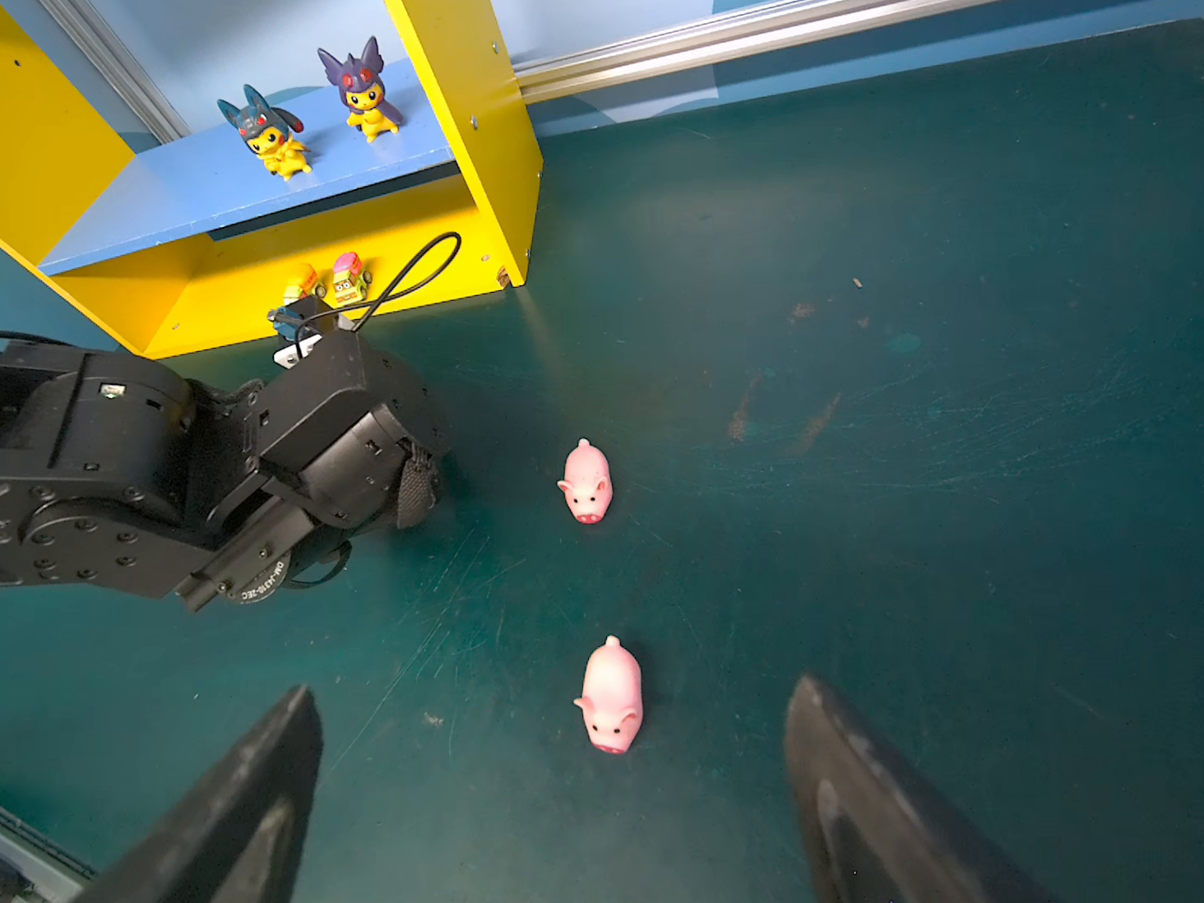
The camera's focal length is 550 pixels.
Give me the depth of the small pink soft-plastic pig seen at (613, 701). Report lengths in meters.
Depth: 0.289 meters.

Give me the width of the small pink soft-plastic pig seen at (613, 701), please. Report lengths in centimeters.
It measures about 3.1 centimeters.

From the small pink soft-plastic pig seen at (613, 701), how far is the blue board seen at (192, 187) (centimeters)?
Estimated: 60.7 centimeters.

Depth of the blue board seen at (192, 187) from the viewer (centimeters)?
The camera is 57.6 centimeters from the blue board seen at (192, 187).

